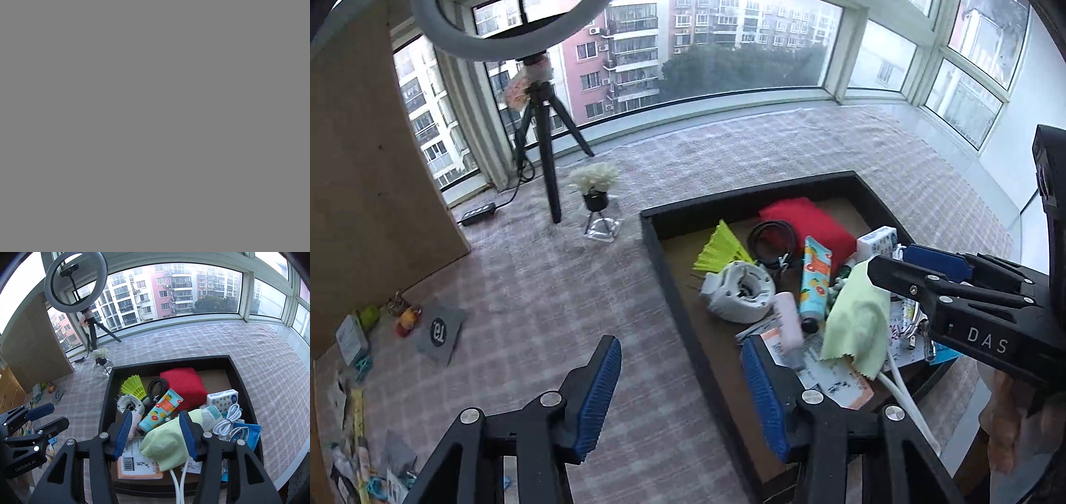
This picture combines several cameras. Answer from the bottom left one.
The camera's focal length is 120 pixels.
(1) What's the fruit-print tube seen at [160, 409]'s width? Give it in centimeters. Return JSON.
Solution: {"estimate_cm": 3.2}
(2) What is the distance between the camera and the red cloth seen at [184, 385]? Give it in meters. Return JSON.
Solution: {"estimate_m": 0.260}
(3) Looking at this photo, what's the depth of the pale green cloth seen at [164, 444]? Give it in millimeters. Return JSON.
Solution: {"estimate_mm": 172}
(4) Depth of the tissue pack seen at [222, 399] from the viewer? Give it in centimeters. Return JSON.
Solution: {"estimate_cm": 22.0}
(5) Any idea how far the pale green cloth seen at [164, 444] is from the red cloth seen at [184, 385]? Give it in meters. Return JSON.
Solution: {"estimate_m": 0.135}
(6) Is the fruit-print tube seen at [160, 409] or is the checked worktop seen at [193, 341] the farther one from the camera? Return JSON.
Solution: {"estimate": "checked worktop"}
